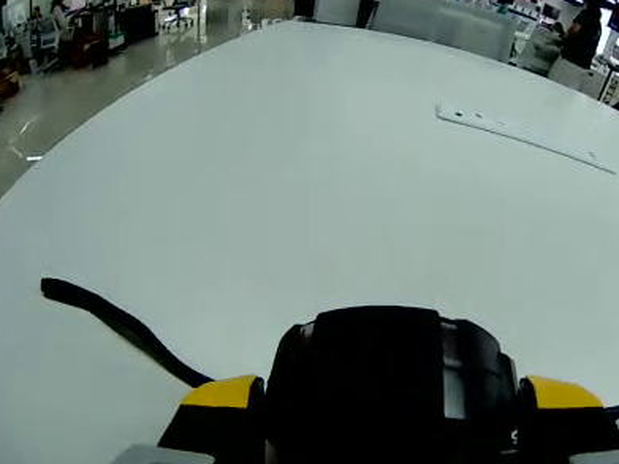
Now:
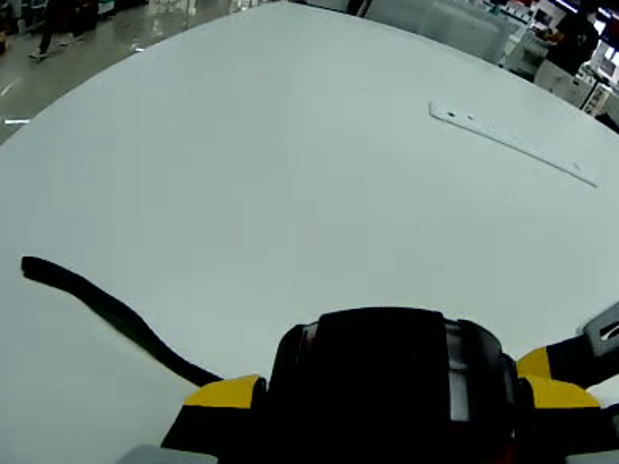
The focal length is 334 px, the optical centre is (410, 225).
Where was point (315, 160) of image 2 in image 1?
[323, 171]
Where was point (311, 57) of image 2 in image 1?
[317, 72]
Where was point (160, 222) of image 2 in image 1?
[172, 240]
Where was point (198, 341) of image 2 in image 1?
[208, 349]
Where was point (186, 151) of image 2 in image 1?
[196, 172]
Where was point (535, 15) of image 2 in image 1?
[543, 10]
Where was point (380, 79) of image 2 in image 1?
[388, 87]
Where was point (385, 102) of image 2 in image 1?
[393, 108]
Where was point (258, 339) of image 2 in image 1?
[266, 346]
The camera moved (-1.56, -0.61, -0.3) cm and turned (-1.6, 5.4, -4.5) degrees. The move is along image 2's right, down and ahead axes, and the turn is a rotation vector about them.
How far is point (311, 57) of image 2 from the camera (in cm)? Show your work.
In image 1: (317, 72)
Lens distortion: too large to triangulate
Depth: about 43.8 cm
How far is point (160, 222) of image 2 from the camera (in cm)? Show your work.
In image 1: (172, 240)
Lens distortion: too large to triangulate
Depth: about 16.7 cm
